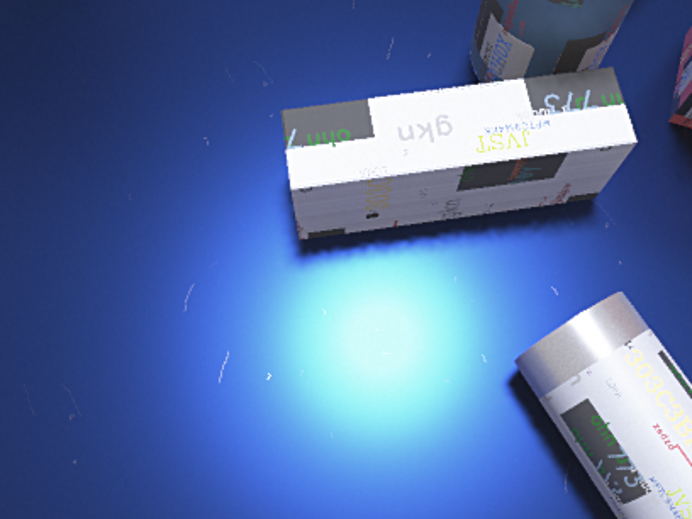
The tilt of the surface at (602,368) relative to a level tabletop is 16°.
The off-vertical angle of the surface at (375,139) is 90°.
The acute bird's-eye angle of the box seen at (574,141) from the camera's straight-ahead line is 82°.
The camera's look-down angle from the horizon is 72°.
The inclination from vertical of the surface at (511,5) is 0°.
